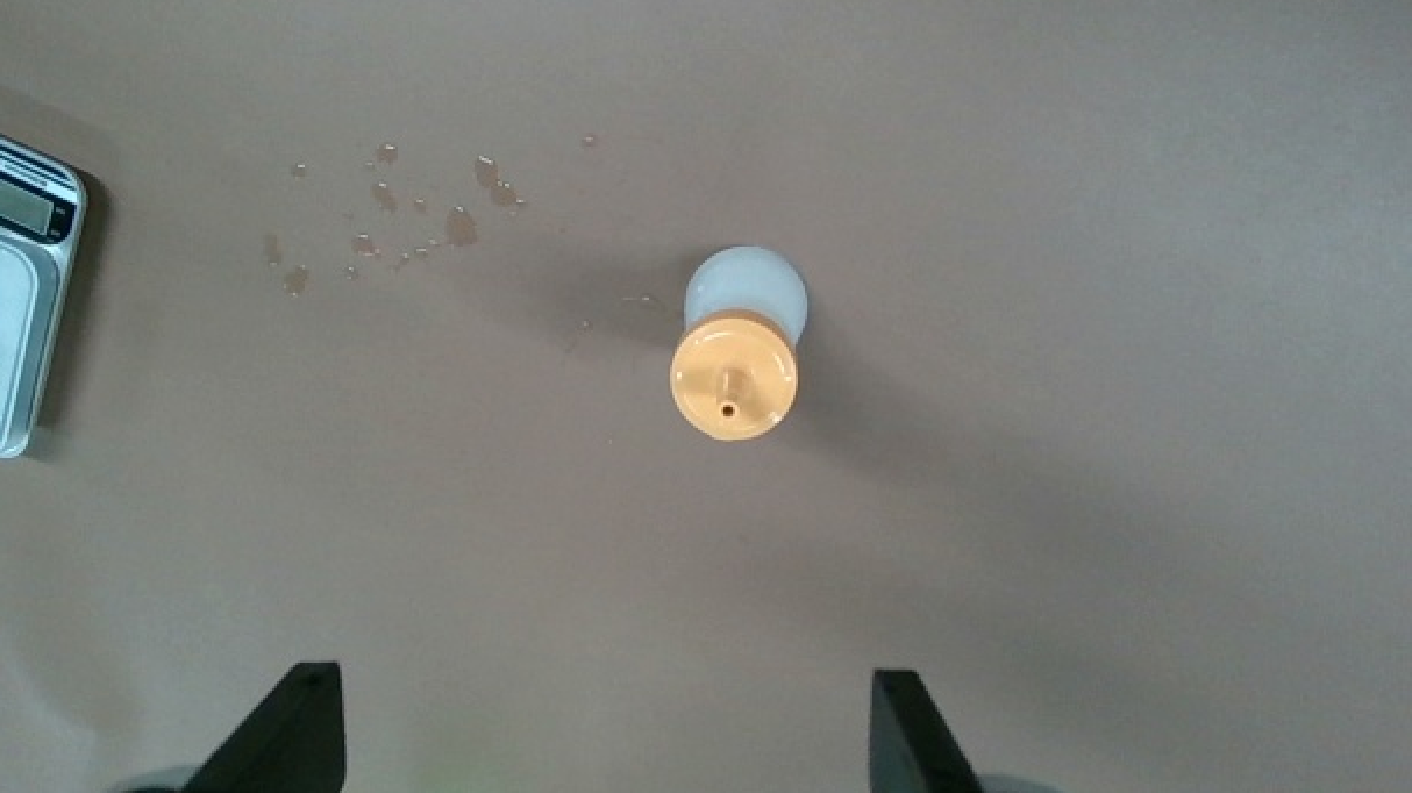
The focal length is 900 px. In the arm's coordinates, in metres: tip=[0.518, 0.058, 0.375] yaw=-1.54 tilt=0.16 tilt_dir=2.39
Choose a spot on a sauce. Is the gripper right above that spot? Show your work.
Sauce: pixel (736, 354)
Going straight down, the gripper lands at: (702, 383)
Offset right in the picture: about 0.014 m
Offset up in the picture: about 0.012 m
Picture right, in the arm's axes = (cos(yaw), sin(yaw)) = (cos(-1.54), sin(-1.54)) = (0.031, -1.000)
Picture up, in the arm's axes = (-sin(yaw), cos(yaw)) = (1.000, 0.031)
Move = offset right * picture right + offset up * picture up = 0.014 * (0.031, -1.000) + 0.012 * (1.000, 0.031) = (0.012, -0.014) m
Goal = tip + move = (0.518, 0.058) + (0.012, -0.014) = (0.530, 0.044) m
Distance to move = sqrt(0.012^2 + (-0.014)^2) = 0.018 m
Lined up (within 0.02 m)? 0.018 < 0.02, so yes
